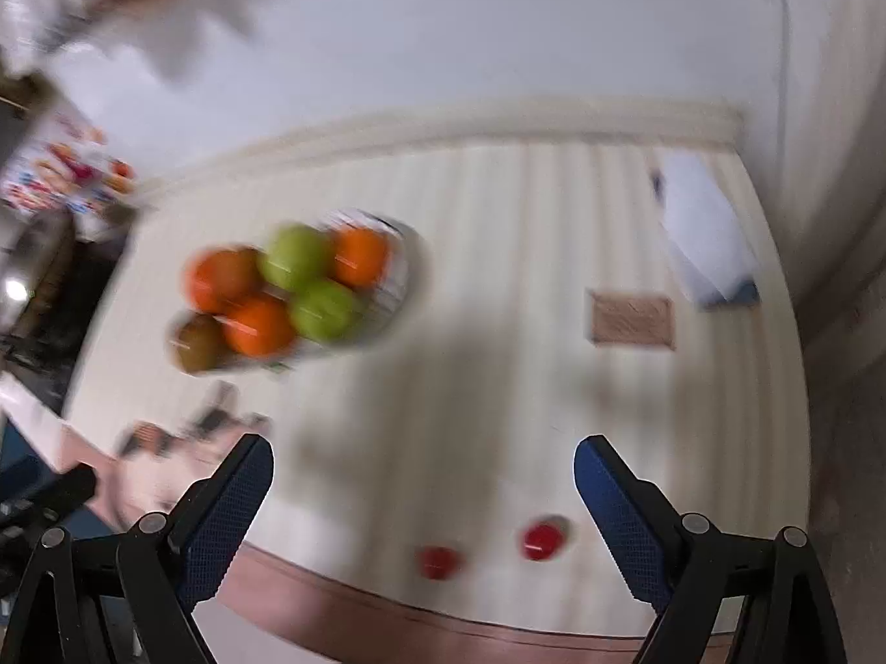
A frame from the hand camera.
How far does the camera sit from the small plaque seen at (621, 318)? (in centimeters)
Approx. 30.2 cm
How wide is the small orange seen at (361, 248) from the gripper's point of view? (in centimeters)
Approx. 4.7 cm
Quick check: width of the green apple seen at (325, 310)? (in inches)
Approx. 2.1 in
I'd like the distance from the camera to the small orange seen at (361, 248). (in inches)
Approx. 13.5 in
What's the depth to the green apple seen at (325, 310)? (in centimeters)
Approx. 31.9 cm
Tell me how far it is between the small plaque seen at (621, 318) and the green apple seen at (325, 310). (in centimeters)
Approx. 24.2 cm
